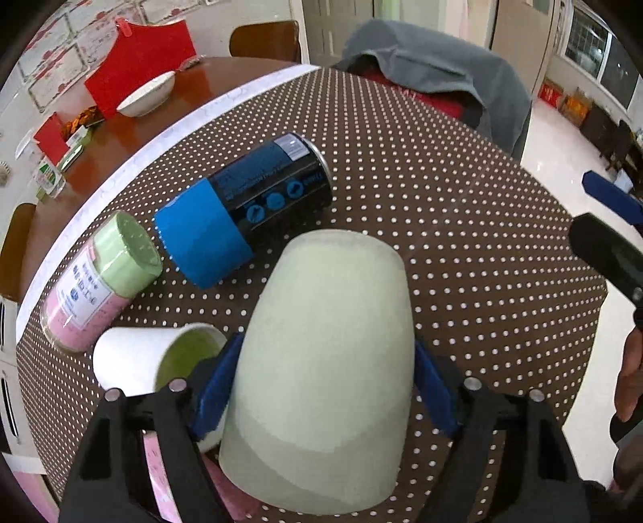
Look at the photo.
more distant: the spot at (151,268) or the spot at (259,373): The spot at (151,268).
distance from camera to the spot at (180,245): 12 cm.
front-most of the spot at (247,473), the spot at (504,305): The spot at (247,473).
the spot at (289,189) or the spot at (404,70) nearer camera: The spot at (289,189).
the spot at (247,473) to the spot at (404,70) dist: 69 cm.
Euclidean the spot at (180,245)–the spot at (151,268): 6 cm.
